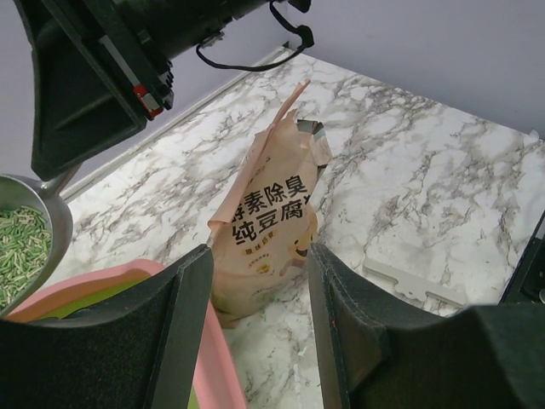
Which direction, right or left, do you sweep the scoop near (20, 191) to get it farther from the gripper, as the camera sees it? left
Were the scoop near (20, 191) dragged directly away from the gripper, would it drift right or left in this view? left
